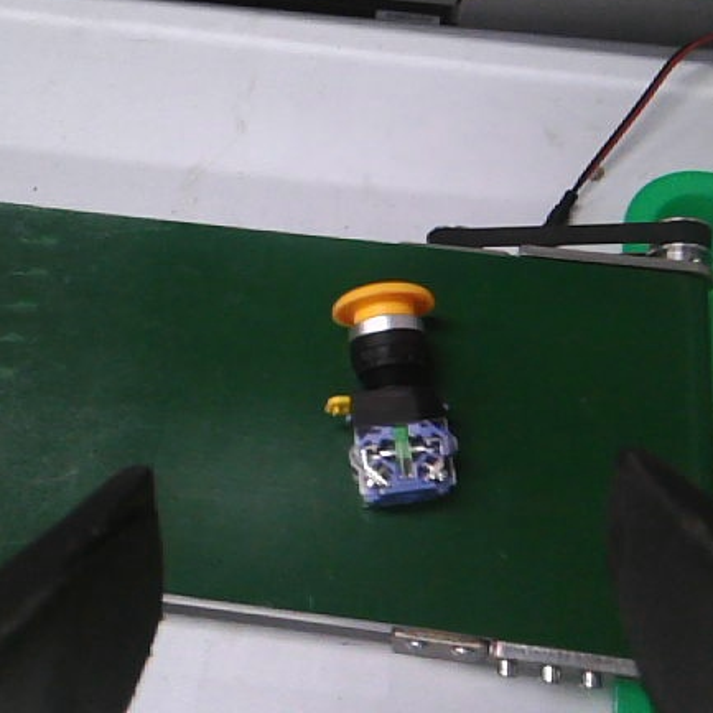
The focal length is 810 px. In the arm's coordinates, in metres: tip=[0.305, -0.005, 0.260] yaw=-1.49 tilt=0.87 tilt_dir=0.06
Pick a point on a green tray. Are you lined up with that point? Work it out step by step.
Green tray: at (43, 349)
Where the gripper would land if lowered vertically: (391, 675)
Error right in the image ≈ -0.131 m
Error up in the image ≈ 0.109 m
Image right, in the arm's axes = (cos(yaw), sin(yaw)) = (cos(-1.49), sin(-1.49)) = (0.081, -0.997)
Image up, in the arm's axes = (-sin(yaw), cos(yaw)) = (0.997, 0.081)
Move = error right × image right + error up × image up = -0.131 × (0.081, -0.997) + 0.109 × (0.997, 0.081) = (0.098, 0.139) m
Target = tip + move = (0.305, -0.005) + (0.098, 0.139) = (0.403, 0.134) m
Distance to move = √(0.098² + 0.139²) = 0.170 m
Lined up (within 0.02 m)? 0.170 ≥ 0.02, so no
